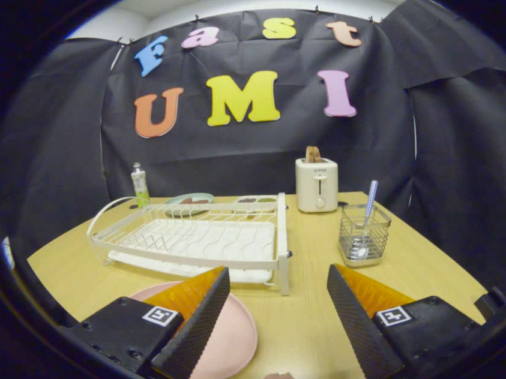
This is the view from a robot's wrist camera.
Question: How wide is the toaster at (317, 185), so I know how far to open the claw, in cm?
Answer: 13.0cm

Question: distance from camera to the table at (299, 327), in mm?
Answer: 195mm

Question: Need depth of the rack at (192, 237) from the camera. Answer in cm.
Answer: 44.0cm

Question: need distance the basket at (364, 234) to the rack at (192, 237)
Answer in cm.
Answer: 39.6cm

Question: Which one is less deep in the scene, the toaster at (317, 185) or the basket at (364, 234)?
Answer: the basket

